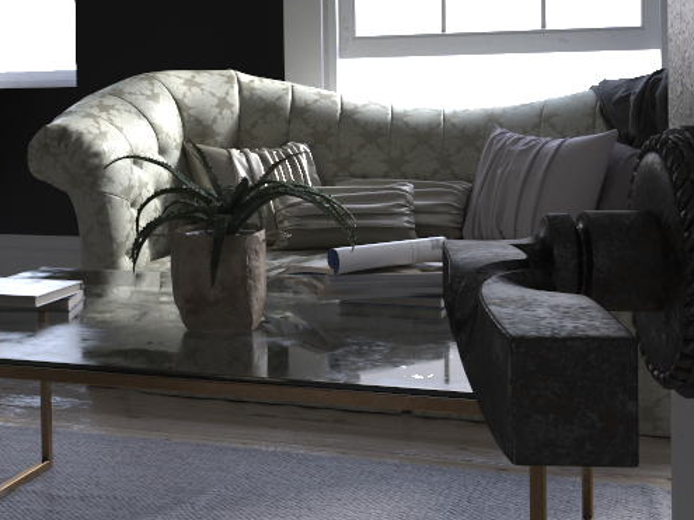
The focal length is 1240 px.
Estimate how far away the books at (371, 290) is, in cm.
280.3
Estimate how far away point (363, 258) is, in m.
2.748
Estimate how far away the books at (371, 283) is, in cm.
279.9
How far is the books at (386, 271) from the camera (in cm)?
278.1
